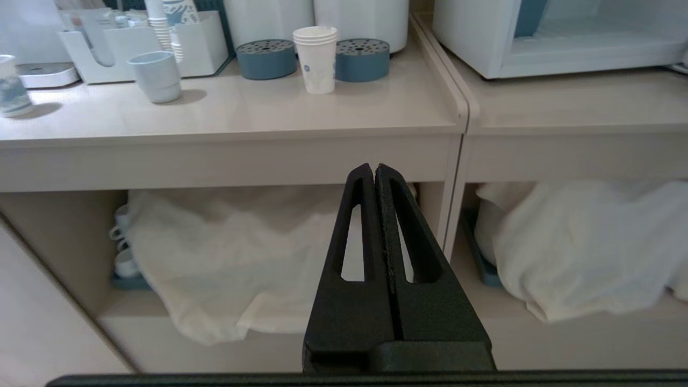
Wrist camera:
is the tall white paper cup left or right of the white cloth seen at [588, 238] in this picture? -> left
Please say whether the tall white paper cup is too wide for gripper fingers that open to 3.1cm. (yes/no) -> yes
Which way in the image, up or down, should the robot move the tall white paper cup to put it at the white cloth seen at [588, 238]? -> down
